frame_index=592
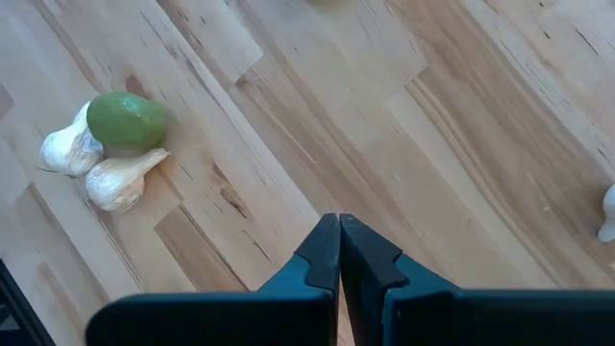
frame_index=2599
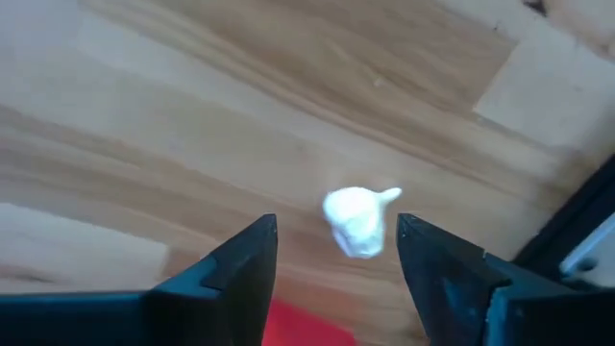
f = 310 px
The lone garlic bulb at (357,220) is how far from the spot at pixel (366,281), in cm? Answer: Estimated: 6.4 cm.
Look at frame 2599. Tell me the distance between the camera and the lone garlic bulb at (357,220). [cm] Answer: It's 15.6 cm away.
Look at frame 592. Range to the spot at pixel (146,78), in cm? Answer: It's about 26.6 cm away.
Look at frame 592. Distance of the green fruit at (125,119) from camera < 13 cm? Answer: no
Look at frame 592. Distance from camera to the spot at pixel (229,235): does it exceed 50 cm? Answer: no
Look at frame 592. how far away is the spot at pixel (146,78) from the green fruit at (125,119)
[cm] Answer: About 5.3 cm, straight-line.
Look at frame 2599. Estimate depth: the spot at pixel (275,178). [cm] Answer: Approximately 15.7 cm.
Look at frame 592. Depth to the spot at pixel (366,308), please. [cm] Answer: I'd estimate 7.1 cm.
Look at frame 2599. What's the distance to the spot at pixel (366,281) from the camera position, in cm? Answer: Roughly 19.9 cm from the viewpoint.
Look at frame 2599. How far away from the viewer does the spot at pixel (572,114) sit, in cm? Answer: 15.1 cm, roughly.
